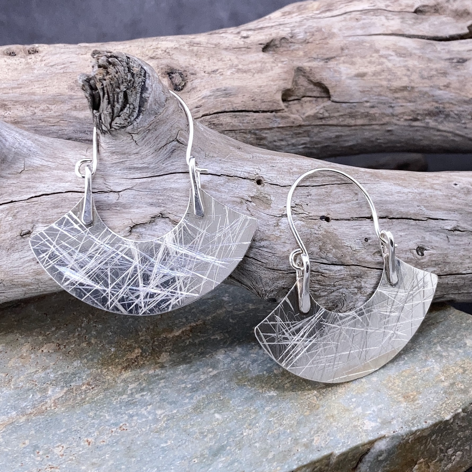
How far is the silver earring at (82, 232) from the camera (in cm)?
10.8
